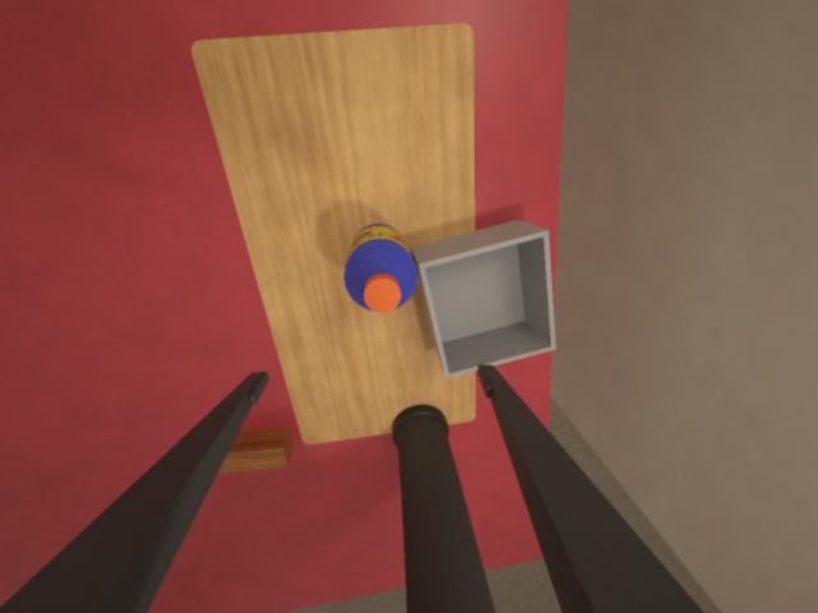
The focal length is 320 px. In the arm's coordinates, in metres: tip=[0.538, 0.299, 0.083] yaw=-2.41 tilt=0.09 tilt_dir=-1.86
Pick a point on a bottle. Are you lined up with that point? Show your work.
Bottle: at (378, 267)
Where the gripper would land: (372, 291)
Offset right in the image ≈ 0.007 m
Offset up in the image ≈ 0.014 m
Image right, in the arm's axes = (cos(yaw), sin(yaw)) = (cos(-2.41), sin(-2.41)) = (-0.744, -0.668)
Image up, in the arm's axes = (-sin(yaw), cos(yaw)) = (0.668, -0.744)
Move = offset right × image right + offset up × image up = 0.007 × (-0.744, -0.668) + 0.014 × (0.668, -0.744) = (0.004, -0.015) m
New position = tip + move = (0.538, 0.299) + (0.004, -0.015) = (0.542, 0.284) m
Length of the move = √(0.004² + (-0.015)²) = 0.016 m
Lined up (within 0.02 m)? 0.016 < 0.02, so yes
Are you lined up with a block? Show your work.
Block: at (258, 451)
Where the gripper would land: (372, 291)
Offset right in the image ≈ -0.176 m
Offset up in the image ≈ -0.275 m
Image right, in the arm's axes = (cos(yaw), sin(yaw)) = (cos(-2.41), sin(-2.41)) = (-0.744, -0.668)
Image up, in the arm's axes = (-sin(yaw), cos(yaw)) = (0.668, -0.744)
Move = offset right × image right + offset up × image up = -0.176 × (-0.744, -0.668) + (-0.275) × (0.668, -0.744) = (-0.053, 0.322) m
New position = tip + move = (0.538, 0.299) + (-0.053, 0.322) = (0.485, 0.621) m
Length of the move = √((-0.053)² + 0.322²) = 0.326 m
Lined up (within 0.02 m)? 0.326 ≥ 0.02, so no
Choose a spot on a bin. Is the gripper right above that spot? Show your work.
Bin: at (487, 295)
Where the gripper would land: (372, 291)
Offset right in the image ≈ 0.153 m
Offset up in the image ≈ -0.069 m
Image right, in the arm's axes = (cos(yaw), sin(yaw)) = (cos(-2.41), sin(-2.41)) = (-0.744, -0.668)
Image up, in the arm's axes = (-sin(yaw), cos(yaw)) = (0.668, -0.744)
Move = offset right × image right + offset up × image up = 0.153 × (-0.744, -0.668) + (-0.069) × (0.668, -0.744) = (-0.160, -0.051) m
New position = tip + move = (0.538, 0.299) + (-0.160, -0.051) = (0.378, 0.248) m
Length of the move = √((-0.160)² + (-0.051)²) = 0.168 m
Lined up (within 0.02 m)? 0.168 ≥ 0.02, so no
